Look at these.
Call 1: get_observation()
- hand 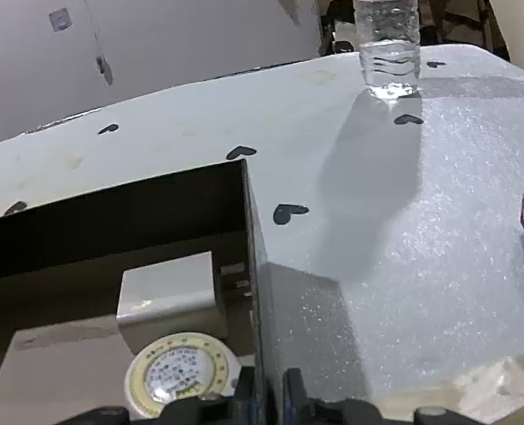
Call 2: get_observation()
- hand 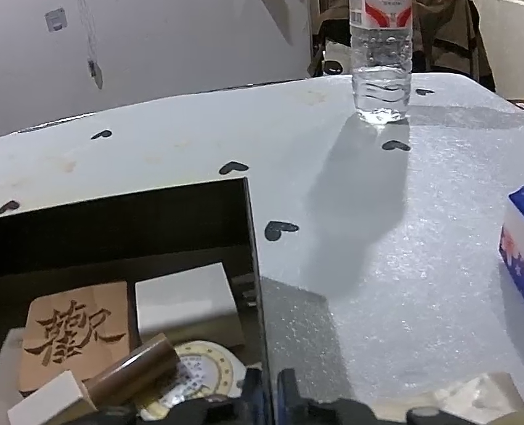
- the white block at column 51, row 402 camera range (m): 0.172
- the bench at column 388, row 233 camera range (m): 0.315
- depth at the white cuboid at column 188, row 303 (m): 0.228
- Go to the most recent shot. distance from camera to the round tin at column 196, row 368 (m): 0.203
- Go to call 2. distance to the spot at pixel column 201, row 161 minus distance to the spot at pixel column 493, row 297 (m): 0.199
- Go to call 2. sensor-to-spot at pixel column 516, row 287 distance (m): 0.252
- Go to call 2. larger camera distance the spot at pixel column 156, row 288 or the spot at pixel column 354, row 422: spot at pixel column 156, row 288
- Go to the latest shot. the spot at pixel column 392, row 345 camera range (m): 0.227
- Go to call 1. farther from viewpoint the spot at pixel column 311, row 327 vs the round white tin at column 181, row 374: spot at pixel column 311, row 327
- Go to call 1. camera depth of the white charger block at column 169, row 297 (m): 0.218
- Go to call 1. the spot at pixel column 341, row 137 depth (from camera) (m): 0.402
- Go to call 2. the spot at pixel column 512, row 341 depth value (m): 0.217
